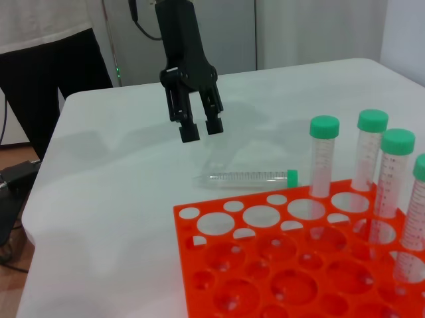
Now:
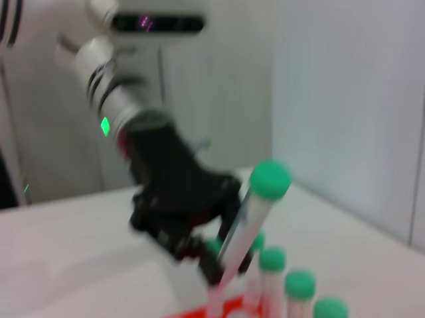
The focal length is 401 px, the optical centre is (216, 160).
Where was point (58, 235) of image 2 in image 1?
[153, 115]
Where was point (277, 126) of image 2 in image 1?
[392, 11]
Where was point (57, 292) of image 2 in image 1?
[154, 165]
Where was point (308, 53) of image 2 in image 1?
out of view
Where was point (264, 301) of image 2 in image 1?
[377, 189]
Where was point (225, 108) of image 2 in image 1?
out of view
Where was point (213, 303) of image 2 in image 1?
[317, 186]
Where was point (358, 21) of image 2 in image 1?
out of view
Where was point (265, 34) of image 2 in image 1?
out of view
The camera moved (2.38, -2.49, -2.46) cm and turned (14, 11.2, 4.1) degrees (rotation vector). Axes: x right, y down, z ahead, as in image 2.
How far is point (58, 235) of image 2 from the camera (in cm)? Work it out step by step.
Same point in image 1: (153, 115)
Lens distortion: small
Corrected for the turn = (153, 115) rotated by (-14, -11.2, -4.1) degrees = (69, 222)
Shift in y = 222 - 235 = -13 px
Pixels from centre = 222 - 160 = 62 px
Depth = (focal length × move down - pixels from centre × move ahead) / shift = (401 × (-2.49) - 62 × (-2.46)) / (-13) = (-998.49 - (-152.52)) / (-13) = -845.97 / (-13) = 65.1 cm
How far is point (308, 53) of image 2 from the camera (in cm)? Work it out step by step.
Same point in image 1: out of view, so can't triangulate
Estimated depth ≈ 74.5 cm
